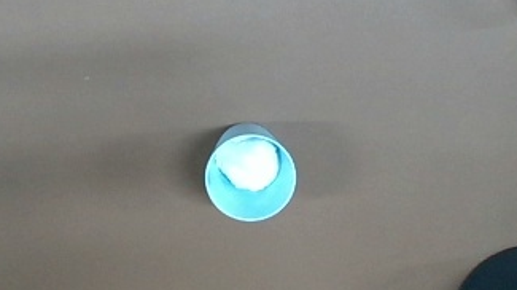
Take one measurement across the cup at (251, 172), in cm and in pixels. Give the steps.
Real size ~ 8.2 cm
Opposite edges: (217, 207), (281, 143)
Size in pixels = sqrt((281 - 217)**2 + (207 - 143)**2) = 91 px
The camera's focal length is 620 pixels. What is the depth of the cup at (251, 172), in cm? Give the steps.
Depth = focal length * real size / size in pixels = 620 * 8.2 / 91 = 55.9 cm
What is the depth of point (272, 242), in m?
0.619
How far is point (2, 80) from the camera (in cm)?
58.9
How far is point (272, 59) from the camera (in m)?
0.581
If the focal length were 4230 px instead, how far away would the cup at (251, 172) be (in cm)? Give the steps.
Depth = focal length * real size / size in pixels = 4230 * 8.2 / 91 = 381.2 cm
